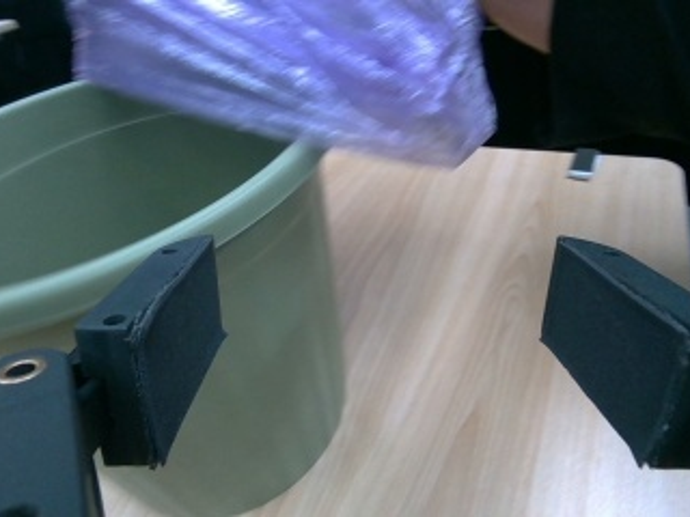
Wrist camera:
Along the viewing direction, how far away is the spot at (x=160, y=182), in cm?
31.5 centimeters.

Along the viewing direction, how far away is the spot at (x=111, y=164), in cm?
30.0 centimeters.

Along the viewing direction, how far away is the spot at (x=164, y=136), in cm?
30.2 centimeters.

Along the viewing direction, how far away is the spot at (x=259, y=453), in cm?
23.6 centimeters.

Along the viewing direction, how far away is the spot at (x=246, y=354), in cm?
19.4 centimeters.

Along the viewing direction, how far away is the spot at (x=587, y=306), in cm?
8.9 centimeters.

